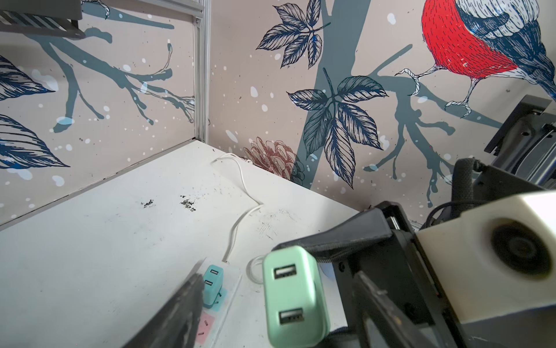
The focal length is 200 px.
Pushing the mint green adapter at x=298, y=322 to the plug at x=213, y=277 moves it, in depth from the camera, farther
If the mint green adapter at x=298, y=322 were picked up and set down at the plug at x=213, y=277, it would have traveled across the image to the left.
